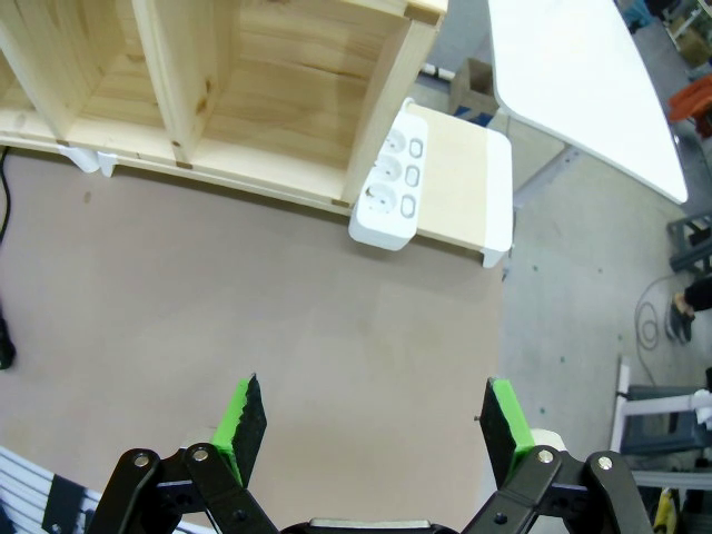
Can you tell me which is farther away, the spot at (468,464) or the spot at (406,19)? the spot at (468,464)
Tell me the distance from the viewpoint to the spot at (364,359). roughly 47.5 centimeters
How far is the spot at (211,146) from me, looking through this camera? roughly 43.7 centimeters
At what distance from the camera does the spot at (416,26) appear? roughly 21.5 centimeters
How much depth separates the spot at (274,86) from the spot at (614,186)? roughly 148.5 centimeters
